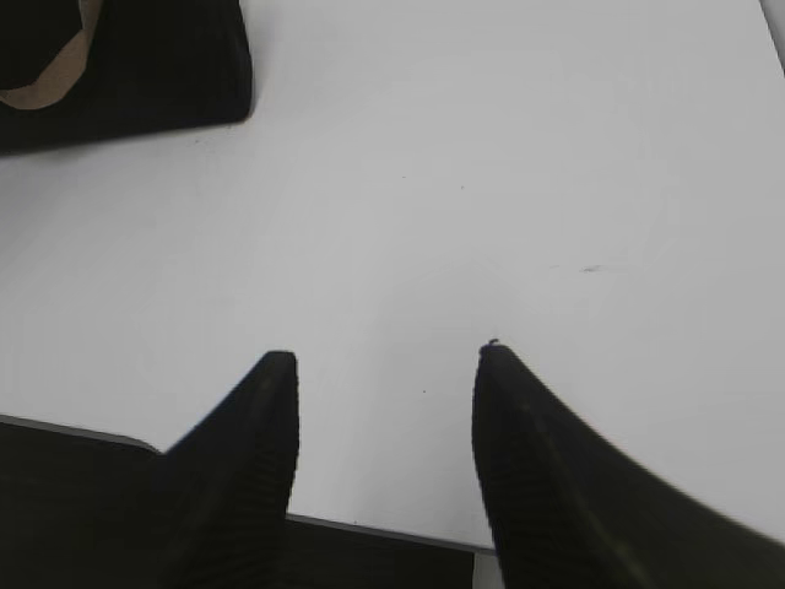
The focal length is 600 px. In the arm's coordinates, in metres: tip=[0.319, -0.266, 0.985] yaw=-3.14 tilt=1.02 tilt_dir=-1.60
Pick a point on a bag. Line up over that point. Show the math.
Bag: at (136, 63)
Where the gripper would land: (365, 562)
Offset right in the image ≈ -0.144 m
Offset up in the image ≈ 0.270 m
Image right, in the arm's axes = (cos(yaw), sin(yaw)) = (cos(-3.14), sin(-3.14)) = (-1.000, -0.002)
Image up, in the arm's axes = (-sin(yaw), cos(yaw)) = (0.002, -1.000)
Move = offset right · image right + offset up · image up = -0.144 · (-1.000, -0.002) + 0.270 · (0.002, -1.000) = (0.145, -0.270) m
Goal = tip + move = (0.319, -0.266) + (0.145, -0.270) = (0.464, -0.536) m
Length of the move = √(0.145² + (-0.270)²) = 0.306 m
Lined up already (within 0.02 m)? 0.306 ≥ 0.02, so no
